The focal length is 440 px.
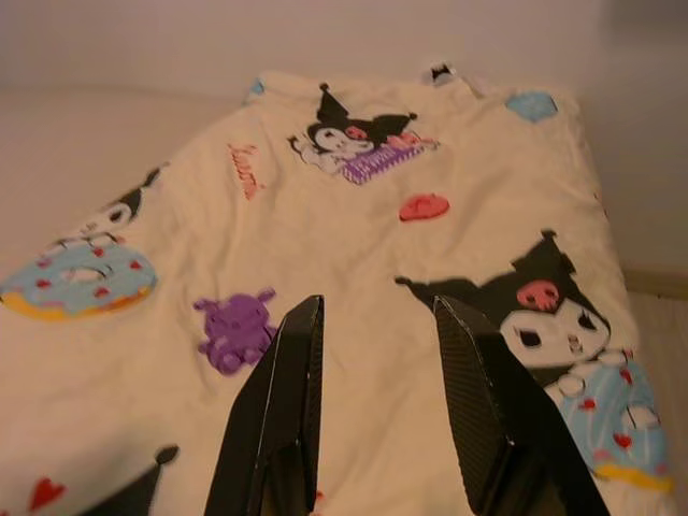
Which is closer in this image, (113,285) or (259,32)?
(113,285)

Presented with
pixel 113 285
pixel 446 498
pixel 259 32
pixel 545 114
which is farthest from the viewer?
pixel 259 32

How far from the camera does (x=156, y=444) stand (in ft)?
1.172

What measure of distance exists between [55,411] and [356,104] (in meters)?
0.681

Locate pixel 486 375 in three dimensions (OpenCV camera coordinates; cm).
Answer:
(2.5, 2.2, 7.8)

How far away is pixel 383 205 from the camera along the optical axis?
617 millimetres

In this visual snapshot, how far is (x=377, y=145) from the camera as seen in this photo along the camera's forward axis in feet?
2.443

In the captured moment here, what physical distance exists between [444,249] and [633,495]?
0.301 metres

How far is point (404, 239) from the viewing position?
0.561 meters

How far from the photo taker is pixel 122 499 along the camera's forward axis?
1.055ft

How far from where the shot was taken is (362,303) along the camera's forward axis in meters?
0.481

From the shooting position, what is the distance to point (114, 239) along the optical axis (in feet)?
1.738

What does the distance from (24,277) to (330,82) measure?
63.5 cm

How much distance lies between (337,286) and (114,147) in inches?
23.93

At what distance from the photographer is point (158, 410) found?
1.252ft

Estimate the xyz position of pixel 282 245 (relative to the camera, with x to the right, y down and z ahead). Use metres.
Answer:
(-0.083, -0.008, 0.560)

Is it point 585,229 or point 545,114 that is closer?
point 585,229

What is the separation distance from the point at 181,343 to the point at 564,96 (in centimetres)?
73.8

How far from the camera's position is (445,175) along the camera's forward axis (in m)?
0.649

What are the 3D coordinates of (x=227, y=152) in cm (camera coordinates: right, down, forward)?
(-19.7, -16.5, 72.1)

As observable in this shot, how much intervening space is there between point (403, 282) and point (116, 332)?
310mm

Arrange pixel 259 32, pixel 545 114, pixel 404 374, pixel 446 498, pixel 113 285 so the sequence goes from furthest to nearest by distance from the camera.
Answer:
pixel 259 32, pixel 545 114, pixel 113 285, pixel 404 374, pixel 446 498

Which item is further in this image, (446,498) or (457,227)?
(457,227)
